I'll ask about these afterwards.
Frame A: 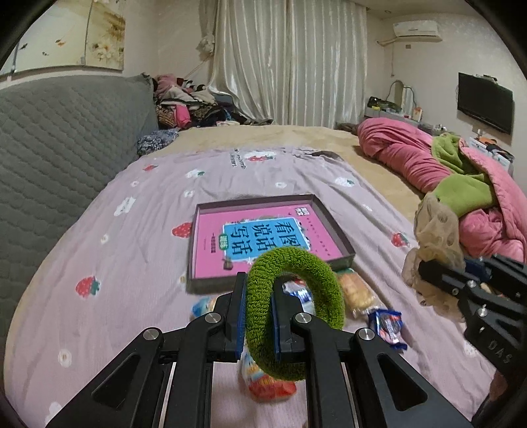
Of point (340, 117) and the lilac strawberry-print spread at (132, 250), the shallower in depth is the lilac strawberry-print spread at (132, 250).
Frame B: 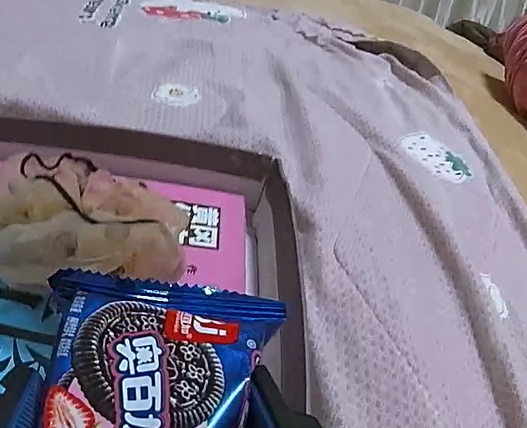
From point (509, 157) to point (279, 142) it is 34.9 cm.
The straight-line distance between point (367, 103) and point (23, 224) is 34.2 cm.
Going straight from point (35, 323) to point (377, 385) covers 15.0 cm.
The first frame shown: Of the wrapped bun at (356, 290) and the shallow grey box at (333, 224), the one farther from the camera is the shallow grey box.
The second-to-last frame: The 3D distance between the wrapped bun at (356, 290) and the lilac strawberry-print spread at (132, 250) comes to 43.9 cm.
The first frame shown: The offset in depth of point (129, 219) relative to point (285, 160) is -30.5 cm.
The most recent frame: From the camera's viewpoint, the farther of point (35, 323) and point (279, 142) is point (279, 142).
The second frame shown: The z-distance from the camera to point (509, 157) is 47.5 cm.
